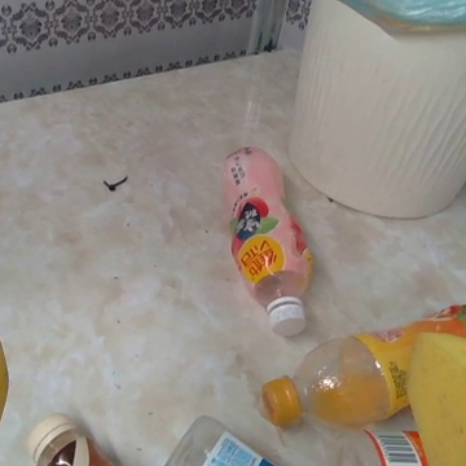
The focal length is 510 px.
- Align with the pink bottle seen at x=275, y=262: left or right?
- Right
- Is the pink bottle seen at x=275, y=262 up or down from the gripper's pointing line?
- Down
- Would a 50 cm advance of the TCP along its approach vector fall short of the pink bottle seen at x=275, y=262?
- No
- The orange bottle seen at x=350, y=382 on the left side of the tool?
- No
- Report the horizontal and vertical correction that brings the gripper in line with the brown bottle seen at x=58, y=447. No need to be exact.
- 9 cm left and 23 cm down
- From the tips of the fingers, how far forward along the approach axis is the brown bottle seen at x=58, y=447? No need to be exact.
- 15 cm
